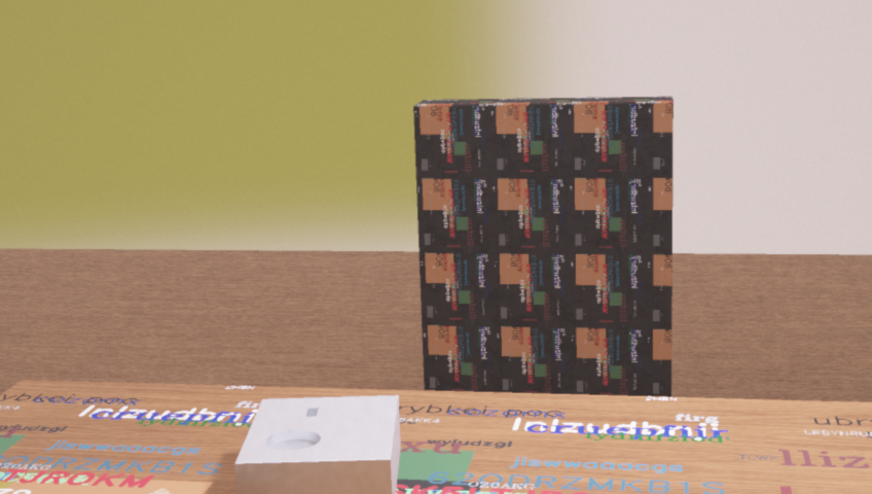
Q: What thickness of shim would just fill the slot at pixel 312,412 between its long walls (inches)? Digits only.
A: 0.3
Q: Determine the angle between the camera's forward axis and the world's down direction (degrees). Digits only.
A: 77
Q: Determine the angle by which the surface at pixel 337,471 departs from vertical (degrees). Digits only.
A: 0
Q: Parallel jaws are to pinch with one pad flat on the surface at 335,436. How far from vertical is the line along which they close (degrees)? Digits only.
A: 0
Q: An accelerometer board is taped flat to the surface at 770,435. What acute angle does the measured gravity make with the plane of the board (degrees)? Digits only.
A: 90
